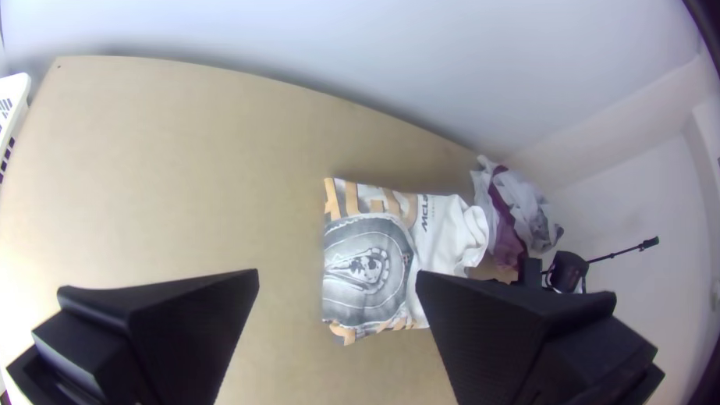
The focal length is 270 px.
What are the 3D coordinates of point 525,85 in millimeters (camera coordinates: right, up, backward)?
(467, 324, -596)

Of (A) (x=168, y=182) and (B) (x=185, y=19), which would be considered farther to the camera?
(B) (x=185, y=19)

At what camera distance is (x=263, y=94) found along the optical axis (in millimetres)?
404

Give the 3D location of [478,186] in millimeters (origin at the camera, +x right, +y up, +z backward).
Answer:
(323, 45, -682)

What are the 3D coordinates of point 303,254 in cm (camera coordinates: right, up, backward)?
(-7.8, -7.2, -36.1)

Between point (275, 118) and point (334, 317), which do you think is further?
point (275, 118)

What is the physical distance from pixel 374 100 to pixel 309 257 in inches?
17.77

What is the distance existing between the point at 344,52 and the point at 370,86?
0.12 meters

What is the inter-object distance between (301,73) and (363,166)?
0.26 m

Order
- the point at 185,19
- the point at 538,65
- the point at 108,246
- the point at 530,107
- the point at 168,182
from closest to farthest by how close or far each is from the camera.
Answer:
the point at 108,246, the point at 168,182, the point at 185,19, the point at 538,65, the point at 530,107

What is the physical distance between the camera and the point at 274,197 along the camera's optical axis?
36.2 cm

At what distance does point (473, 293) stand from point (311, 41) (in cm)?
53.0

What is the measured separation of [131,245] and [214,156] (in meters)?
0.17

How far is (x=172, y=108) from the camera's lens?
304mm

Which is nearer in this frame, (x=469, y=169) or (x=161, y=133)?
(x=161, y=133)

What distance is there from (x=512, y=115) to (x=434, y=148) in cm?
35.9

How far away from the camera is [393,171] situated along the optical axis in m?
0.52

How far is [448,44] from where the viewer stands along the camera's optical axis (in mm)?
479

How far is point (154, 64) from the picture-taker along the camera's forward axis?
0.981 feet

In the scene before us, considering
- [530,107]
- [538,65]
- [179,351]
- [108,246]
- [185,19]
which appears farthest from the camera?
[530,107]

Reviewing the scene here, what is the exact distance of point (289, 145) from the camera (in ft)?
1.32

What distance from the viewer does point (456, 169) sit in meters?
0.67

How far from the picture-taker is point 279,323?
12.21 inches
